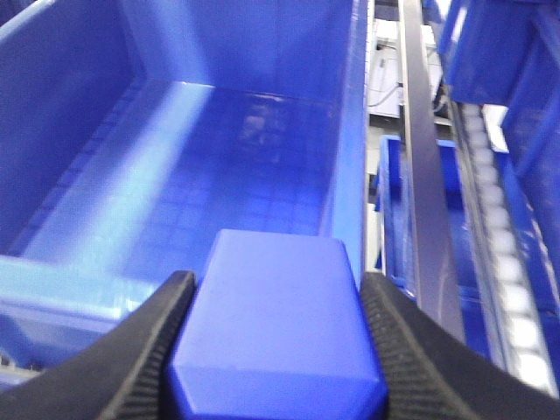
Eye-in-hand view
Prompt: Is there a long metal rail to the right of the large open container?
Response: Yes, a long metal rail runs along the right side of the container.

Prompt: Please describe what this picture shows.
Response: A dark two-fingered gripper is positioned around a smooth object in front of an open blue container, with metal rails and further blue containers to the right.

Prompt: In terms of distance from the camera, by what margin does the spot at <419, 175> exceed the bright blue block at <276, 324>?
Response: ~0.431 m

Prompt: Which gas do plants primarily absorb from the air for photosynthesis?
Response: Carbon dioxide

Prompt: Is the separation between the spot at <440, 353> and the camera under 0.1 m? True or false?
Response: true

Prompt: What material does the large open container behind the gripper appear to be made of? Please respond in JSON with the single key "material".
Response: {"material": "plastic"}

